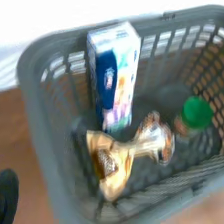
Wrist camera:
Comparing the basket seen at (42, 144) with the jar seen at (194, 112), the fingertips are nearer to the basket.
Along where the gripper points, the separation between its tips and the snack bag seen at (122, 157) is 315 mm.
The arm's lateral step to align the jaws with the tissue pack seen at (115, 74) is 40 mm left.
Measured left/right from the fingertips, the snack bag seen at (122, 157) sits 38 mm left.
To be level with the tissue pack seen at (115, 74), the gripper must still advance 282 mm.
